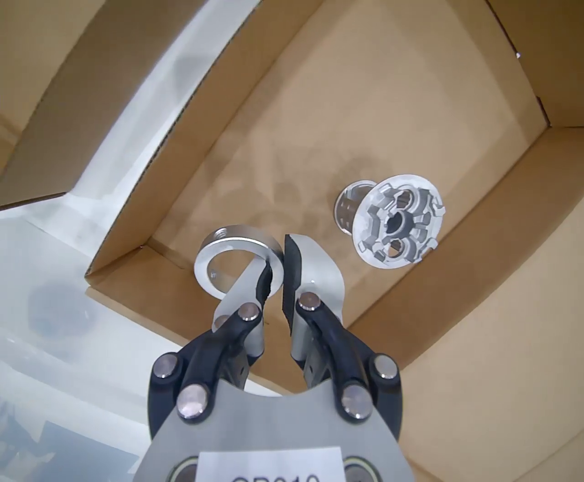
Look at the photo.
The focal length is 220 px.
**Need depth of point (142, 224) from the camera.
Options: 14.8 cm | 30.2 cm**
14.8 cm

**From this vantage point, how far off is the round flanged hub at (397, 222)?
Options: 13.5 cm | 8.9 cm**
13.5 cm

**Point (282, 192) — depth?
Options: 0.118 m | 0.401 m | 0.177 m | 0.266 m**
0.177 m

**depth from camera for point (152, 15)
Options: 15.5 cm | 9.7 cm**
9.7 cm

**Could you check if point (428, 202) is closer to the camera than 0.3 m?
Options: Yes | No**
Yes

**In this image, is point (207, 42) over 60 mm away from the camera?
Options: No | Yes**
Yes

